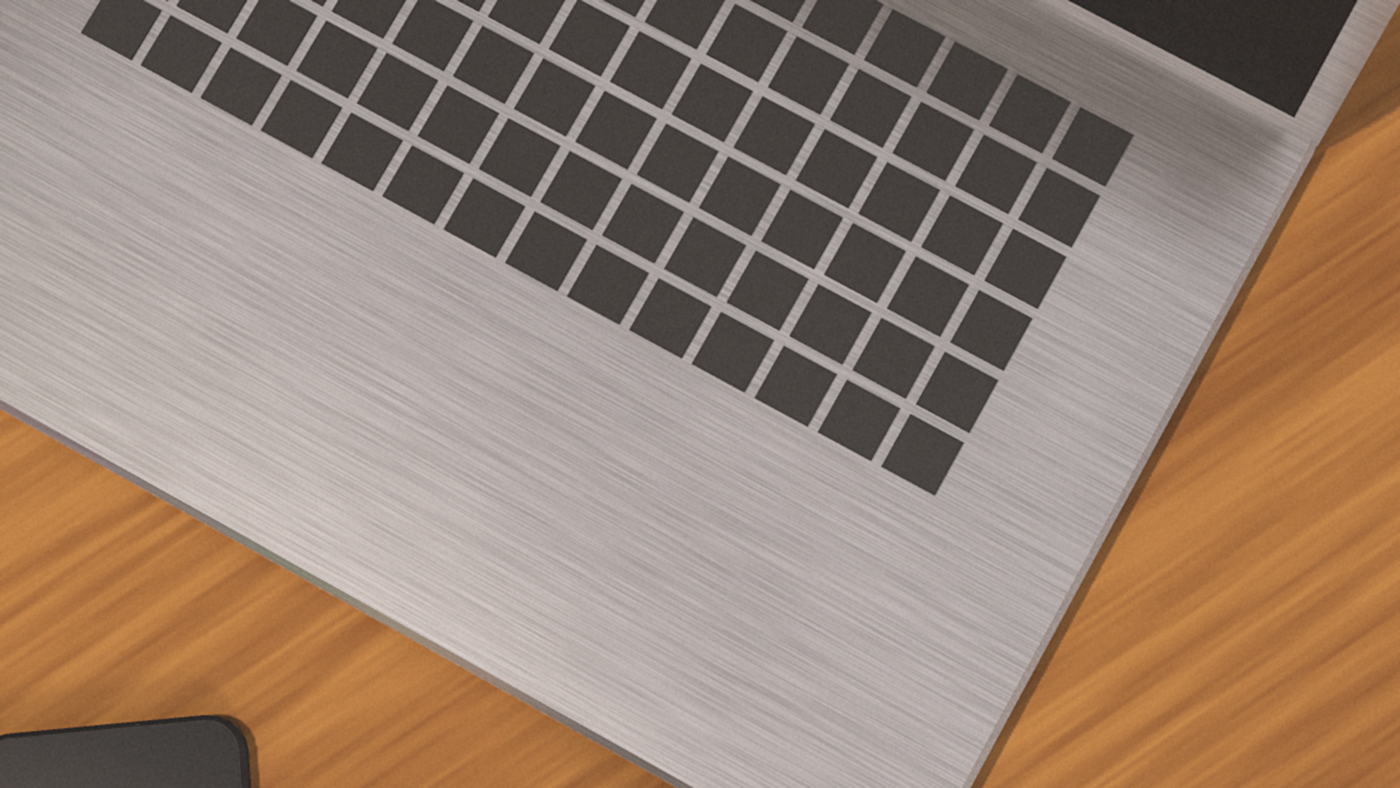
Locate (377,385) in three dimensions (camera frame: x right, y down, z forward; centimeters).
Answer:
(-8.6, -0.2, 86.3)

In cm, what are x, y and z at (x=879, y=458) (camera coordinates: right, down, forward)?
(4.7, 1.7, 85.4)

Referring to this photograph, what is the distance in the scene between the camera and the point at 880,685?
33.20 inches

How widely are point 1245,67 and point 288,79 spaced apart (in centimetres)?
25.5

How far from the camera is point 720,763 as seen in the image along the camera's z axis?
84.1cm

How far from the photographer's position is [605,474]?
0.856m

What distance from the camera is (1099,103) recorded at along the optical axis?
870 millimetres

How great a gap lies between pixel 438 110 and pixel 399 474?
0.099 meters

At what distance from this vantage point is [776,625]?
2.779 feet

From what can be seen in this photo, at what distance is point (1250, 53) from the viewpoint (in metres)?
0.838

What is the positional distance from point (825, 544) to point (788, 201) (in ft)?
0.304

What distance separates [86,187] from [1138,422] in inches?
11.34

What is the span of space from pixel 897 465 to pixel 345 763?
0.541ft

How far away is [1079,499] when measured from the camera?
0.850 metres

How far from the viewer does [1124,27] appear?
0.863 metres

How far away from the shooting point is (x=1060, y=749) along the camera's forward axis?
85.0cm

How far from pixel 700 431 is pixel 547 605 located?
0.061 m

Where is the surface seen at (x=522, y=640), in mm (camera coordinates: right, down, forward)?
(-46, 64, 849)
